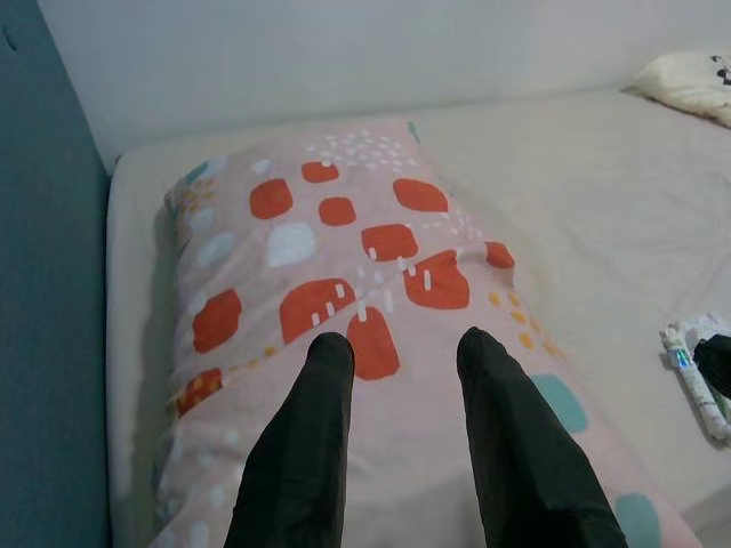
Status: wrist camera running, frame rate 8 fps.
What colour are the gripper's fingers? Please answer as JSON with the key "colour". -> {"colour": "black"}
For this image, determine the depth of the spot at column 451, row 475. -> About 0.313 m
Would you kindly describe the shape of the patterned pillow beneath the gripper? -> It is roughly rectangular.
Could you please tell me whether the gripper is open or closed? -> The gripper is open.
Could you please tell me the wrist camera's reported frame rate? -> 8 fps
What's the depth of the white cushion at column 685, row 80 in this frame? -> About 1.048 m
